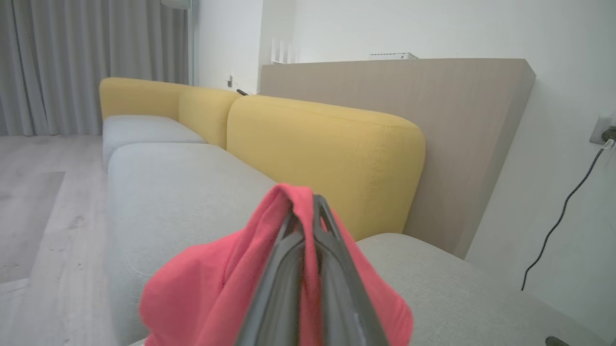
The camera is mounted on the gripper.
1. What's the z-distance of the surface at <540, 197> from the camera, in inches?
approximately 32.3 in
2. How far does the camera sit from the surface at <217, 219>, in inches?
approximately 23.7 in
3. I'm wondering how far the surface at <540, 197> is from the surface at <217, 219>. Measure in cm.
approximately 109.4 cm
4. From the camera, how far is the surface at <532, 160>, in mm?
approximately 826 mm
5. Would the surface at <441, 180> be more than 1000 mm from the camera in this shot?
no
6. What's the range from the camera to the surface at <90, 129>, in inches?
approximately 101.1 in
